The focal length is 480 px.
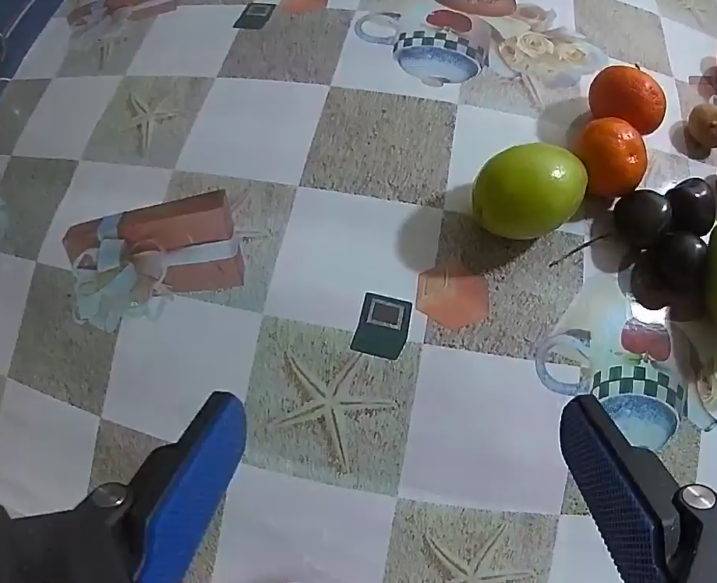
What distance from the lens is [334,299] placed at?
19.4 cm

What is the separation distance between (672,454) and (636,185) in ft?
0.398

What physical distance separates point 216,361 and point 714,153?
279 mm

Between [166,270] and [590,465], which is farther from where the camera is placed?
[166,270]

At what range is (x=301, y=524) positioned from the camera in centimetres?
16.9

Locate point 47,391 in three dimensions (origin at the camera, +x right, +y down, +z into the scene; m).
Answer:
(-0.149, 0.049, 0.190)

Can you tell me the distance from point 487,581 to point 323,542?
66 millimetres

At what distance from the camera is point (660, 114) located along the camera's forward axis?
0.182 m

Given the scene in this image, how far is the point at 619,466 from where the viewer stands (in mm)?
78

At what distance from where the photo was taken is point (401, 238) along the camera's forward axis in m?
0.201

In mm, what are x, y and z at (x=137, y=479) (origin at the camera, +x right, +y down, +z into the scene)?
(-42, 36, 79)

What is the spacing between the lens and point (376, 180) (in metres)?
0.210

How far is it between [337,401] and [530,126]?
15.8 centimetres

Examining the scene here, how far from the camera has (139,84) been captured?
0.238 meters

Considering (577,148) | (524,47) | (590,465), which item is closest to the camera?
(590,465)

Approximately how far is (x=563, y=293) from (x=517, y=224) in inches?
1.58

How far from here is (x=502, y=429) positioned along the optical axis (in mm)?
175

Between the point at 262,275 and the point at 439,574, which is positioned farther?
the point at 262,275

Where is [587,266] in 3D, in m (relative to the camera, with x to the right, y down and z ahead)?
(0.100, -0.010, 0.193)

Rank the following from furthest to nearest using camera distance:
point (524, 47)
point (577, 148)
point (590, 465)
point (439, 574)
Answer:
point (524, 47) > point (577, 148) > point (439, 574) > point (590, 465)

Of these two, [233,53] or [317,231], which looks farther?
[233,53]

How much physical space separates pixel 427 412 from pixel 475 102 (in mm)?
151

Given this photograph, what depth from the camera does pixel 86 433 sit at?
7.25 inches
